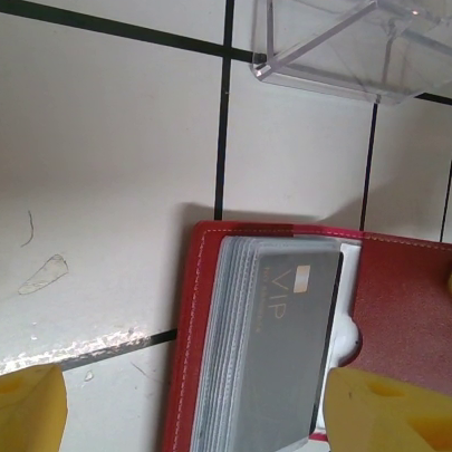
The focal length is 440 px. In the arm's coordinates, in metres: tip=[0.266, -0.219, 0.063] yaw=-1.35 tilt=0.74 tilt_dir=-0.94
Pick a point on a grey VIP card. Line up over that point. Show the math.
Grey VIP card: pixel (286, 337)
Where the gripper would land: (80, 312)
Gap right in the picture ≈ 0.077 m
Gap up in the picture ≈ -0.026 m
Picture right, in the arm's axes = (cos(yaw), sin(yaw)) = (cos(-1.35), sin(-1.35)) = (0.219, -0.976)
Picture up, in the arm's axes = (-sin(yaw), cos(yaw)) = (0.976, 0.219)
Move = gap right · picture right + gap up · picture up = 0.077 · (0.219, -0.976) + (-0.026) · (0.976, 0.219) = (-0.009, -0.081) m
Goal = tip + move = (0.266, -0.219) + (-0.009, -0.081) = (0.257, -0.300) m
Distance to move = √((-0.009)² + (-0.081)²) = 0.081 m
Lined up already (within 0.02 m)? 0.081 ≥ 0.02, so no
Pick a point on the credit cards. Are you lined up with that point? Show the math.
Credit cards: pixel (219, 381)
Where the gripper would land: (80, 312)
Gap right in the picture ≈ 0.045 m
Gap up in the picture ≈ -0.035 m
Picture right, in the arm's axes = (cos(yaw), sin(yaw)) = (cos(-1.35), sin(-1.35)) = (0.219, -0.976)
Picture up, in the arm's axes = (-sin(yaw), cos(yaw)) = (0.976, 0.219)
Move = gap right · picture right + gap up · picture up = 0.045 · (0.219, -0.976) + (-0.035) · (0.976, 0.219) = (-0.024, -0.052) m
Goal = tip + move = (0.266, -0.219) + (-0.024, -0.052) = (0.242, -0.271) m
Distance to move = √((-0.024)² + (-0.052)²) = 0.057 m
Lined up (within 0.02 m)? 0.057 ≥ 0.02, so no
